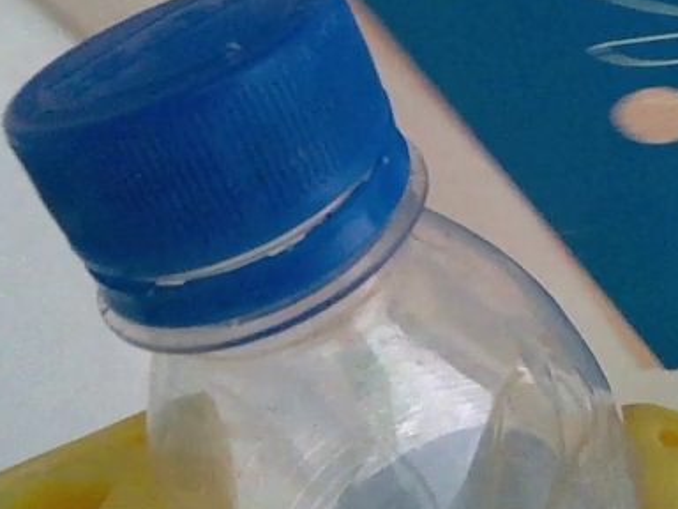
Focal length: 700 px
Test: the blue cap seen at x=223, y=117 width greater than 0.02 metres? yes
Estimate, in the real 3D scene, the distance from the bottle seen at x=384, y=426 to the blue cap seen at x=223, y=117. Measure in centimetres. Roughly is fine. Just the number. 3
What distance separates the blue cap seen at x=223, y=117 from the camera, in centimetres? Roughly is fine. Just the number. 6
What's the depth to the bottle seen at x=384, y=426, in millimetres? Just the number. 70
